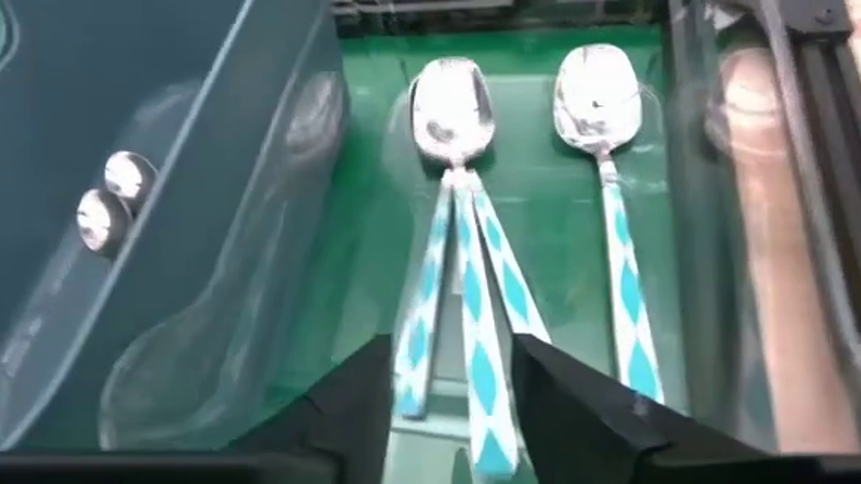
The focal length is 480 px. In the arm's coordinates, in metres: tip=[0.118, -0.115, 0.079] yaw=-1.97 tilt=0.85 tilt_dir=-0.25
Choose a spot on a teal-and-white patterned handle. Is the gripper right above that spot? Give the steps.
Teal-and-white patterned handle: pixel (493, 435)
Spot straight below the gripper: (470, 420)
Offset right in the image ≈ 0.008 m
Offset up in the image ≈ -0.006 m
Image right, in the arm's axes = (cos(yaw), sin(yaw)) = (cos(-1.97), sin(-1.97)) = (-0.389, -0.921)
Image up, in the arm's axes = (-sin(yaw), cos(yaw)) = (0.921, -0.389)
Move = offset right × image right + offset up × image up = 0.008 × (-0.389, -0.921) + (-0.006) × (0.921, -0.389) = (-0.009, -0.005) m
New position = tip + move = (0.118, -0.115) + (-0.009, -0.005) = (0.109, -0.120) m
Distance to move = √((-0.009)² + (-0.005)²) = 0.010 m
Lined up (within 0.02 m)? 0.010 < 0.02, so yes
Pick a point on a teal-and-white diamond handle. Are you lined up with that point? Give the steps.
Teal-and-white diamond handle: pixel (637, 365)
Spot straight below the gripper: (470, 420)
Offset right in the image ≈ 0.062 m
Offset up in the image ≈ 0.017 m
Image right, in the arm's axes = (cos(yaw), sin(yaw)) = (cos(-1.97), sin(-1.97)) = (-0.389, -0.921)
Image up, in the arm's axes = (-sin(yaw), cos(yaw)) = (0.921, -0.389)
Move = offset right × image right + offset up × image up = 0.062 × (-0.389, -0.921) + 0.017 × (0.921, -0.389) = (-0.008, -0.064) m
New position = tip + move = (0.118, -0.115) + (-0.008, -0.064) = (0.110, -0.179) m
Distance to move = √((-0.008)² + (-0.064)²) = 0.064 m
Lined up (within 0.02 m)? 0.064 ≥ 0.02, so no
